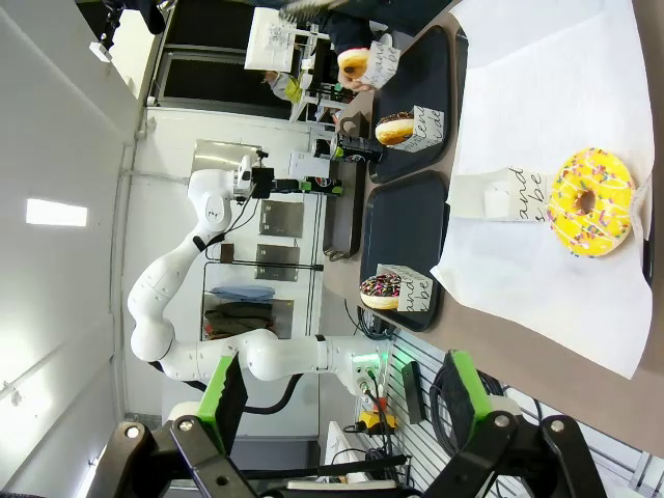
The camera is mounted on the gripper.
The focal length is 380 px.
Q1. Order point column 268, row 425 and point column 86, row 276 by distance to the camera: which is closest?
A1. Of point column 268, row 425 and point column 86, row 276, the camera is closer to point column 86, row 276.

Q2. I want the one farther from the camera, point column 87, row 336 or point column 304, row 443.
A2. As for point column 87, row 336 and point column 304, row 443, the farther away is point column 304, row 443.

Q3. Quick check: how far is point column 87, row 336 from point column 268, row 425? I need it in m.
A3. Point column 268, row 425 lies at a distance from point column 87, row 336 of about 2.2m.

